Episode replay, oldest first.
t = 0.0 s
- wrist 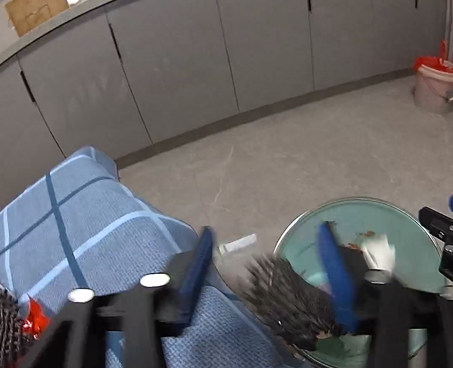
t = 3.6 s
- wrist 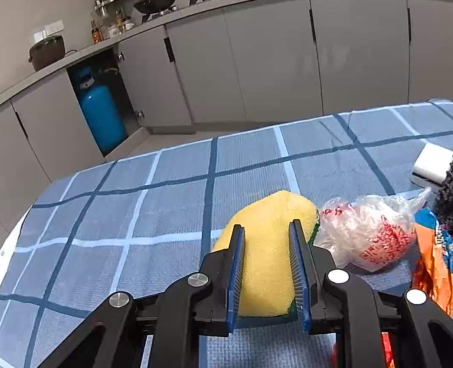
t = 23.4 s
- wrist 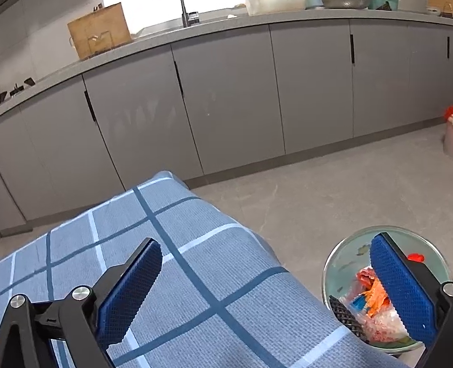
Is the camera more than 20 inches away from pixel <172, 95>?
yes

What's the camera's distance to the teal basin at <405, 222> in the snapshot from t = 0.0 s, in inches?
Looks like 10.7 inches.

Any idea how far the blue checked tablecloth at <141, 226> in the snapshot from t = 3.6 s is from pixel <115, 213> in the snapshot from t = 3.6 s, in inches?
It's about 2.5 inches.

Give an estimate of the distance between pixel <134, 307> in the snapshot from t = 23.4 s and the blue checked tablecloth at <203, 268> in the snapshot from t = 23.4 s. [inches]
That's roughly 9.0 inches.

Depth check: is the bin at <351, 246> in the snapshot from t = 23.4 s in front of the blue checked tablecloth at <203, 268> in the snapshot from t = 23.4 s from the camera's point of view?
no

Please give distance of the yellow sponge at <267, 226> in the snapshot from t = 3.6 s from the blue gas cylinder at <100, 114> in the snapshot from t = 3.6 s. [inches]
Just about 68.9 inches.

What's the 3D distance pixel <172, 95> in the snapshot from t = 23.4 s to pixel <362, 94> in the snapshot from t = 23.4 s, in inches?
It comes to 37.0 inches.

